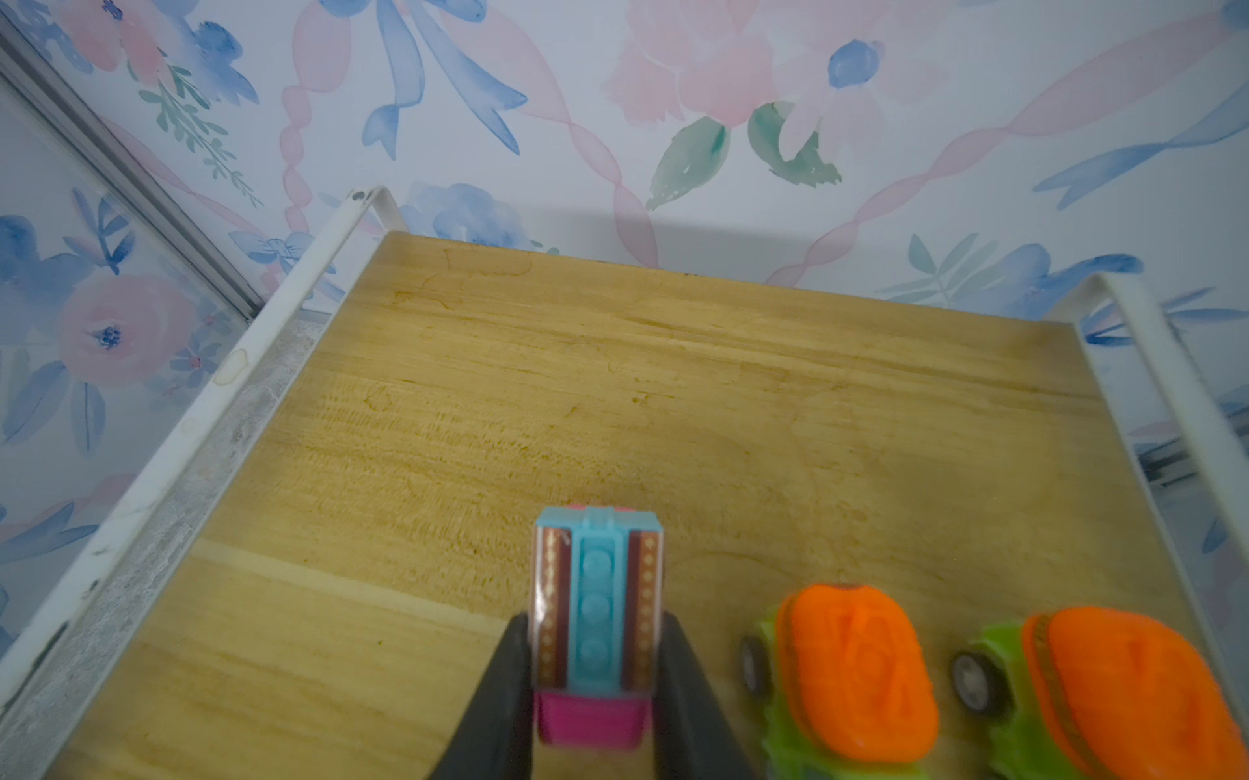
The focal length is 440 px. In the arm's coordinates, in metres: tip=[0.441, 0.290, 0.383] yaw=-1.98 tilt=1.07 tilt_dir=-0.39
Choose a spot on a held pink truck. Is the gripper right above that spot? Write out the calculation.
Held pink truck: at (594, 574)
Where the gripper would land: (585, 638)
Offset right in the image ≈ 0.002 m
Offset up in the image ≈ 0.007 m
Image right, in the arm's axes = (cos(yaw), sin(yaw)) = (cos(-1.98), sin(-1.98)) = (-0.398, -0.917)
Image up, in the arm's axes = (-sin(yaw), cos(yaw)) = (0.917, -0.398)
Move = offset right * image right + offset up * image up = 0.002 * (-0.398, -0.917) + 0.007 * (0.917, -0.398) = (0.006, -0.005) m
Goal = tip + move = (0.441, 0.290) + (0.006, -0.005) = (0.447, 0.285) m
Distance to move = sqrt(0.006^2 + (-0.005)^2) = 0.008 m
Lined up (within 0.02 m)? 0.008 < 0.02, so yes
